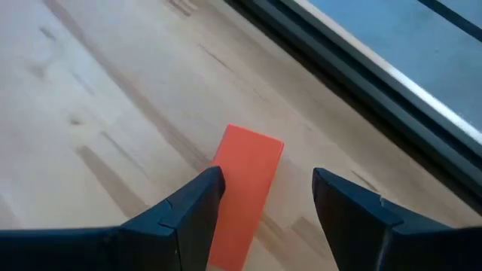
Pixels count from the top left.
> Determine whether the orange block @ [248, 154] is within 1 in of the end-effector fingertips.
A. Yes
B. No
A
